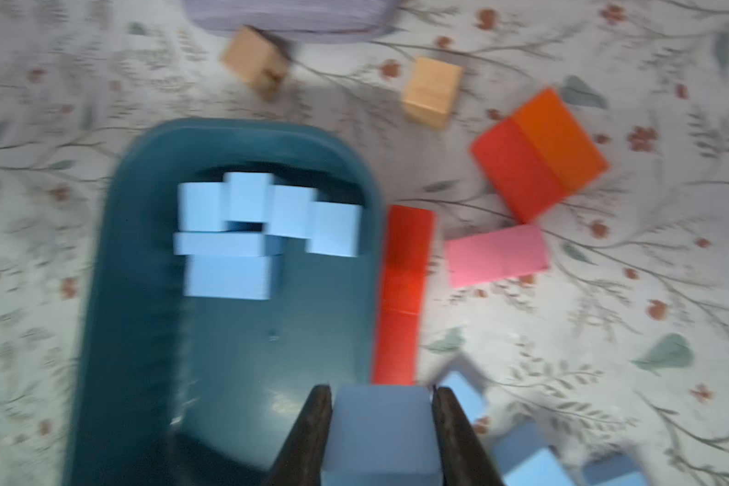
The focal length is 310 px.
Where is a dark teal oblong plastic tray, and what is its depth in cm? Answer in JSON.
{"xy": [200, 373], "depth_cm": 23.0}
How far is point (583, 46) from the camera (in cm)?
20.8
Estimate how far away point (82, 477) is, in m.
0.189
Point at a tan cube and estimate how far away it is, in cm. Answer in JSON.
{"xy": [433, 85], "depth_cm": 19.1}
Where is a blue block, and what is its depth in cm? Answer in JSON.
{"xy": [381, 465], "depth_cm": 6.9}
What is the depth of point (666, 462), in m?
0.185
